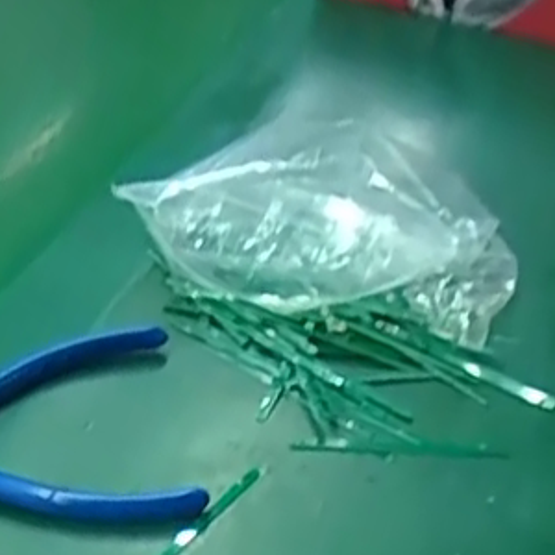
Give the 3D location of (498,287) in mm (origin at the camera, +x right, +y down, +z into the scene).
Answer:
(107, 5, 508)

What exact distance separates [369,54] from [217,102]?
0.176 m

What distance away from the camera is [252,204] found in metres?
0.523

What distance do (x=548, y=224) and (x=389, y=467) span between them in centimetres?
21.9

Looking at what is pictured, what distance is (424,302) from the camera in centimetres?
49.4

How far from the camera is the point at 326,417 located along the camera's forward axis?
1.441ft

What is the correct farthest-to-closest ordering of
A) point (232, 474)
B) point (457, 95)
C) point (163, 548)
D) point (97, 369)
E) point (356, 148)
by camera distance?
point (457, 95) > point (356, 148) > point (97, 369) > point (232, 474) > point (163, 548)

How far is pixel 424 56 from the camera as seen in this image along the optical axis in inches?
34.37

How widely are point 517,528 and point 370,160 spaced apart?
7.47 inches

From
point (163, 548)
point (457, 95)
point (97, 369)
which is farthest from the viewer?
point (457, 95)

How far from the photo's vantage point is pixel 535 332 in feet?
1.622

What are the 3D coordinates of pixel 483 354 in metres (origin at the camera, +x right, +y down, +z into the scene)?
(0.093, 0.035, 0.472)

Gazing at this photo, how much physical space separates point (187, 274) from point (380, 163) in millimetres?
105

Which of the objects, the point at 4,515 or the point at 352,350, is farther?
the point at 352,350

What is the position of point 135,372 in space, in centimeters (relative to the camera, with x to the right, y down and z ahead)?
(-6.2, 4.2, 46.1)

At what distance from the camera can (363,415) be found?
43.9 cm

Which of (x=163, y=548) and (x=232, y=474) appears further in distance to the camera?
(x=232, y=474)

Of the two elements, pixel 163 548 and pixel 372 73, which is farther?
pixel 372 73

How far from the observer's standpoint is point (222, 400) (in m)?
0.451

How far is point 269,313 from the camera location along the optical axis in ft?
1.555

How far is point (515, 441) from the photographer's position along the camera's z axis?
43.1cm

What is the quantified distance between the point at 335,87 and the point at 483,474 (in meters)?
0.540

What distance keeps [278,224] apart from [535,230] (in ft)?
0.473
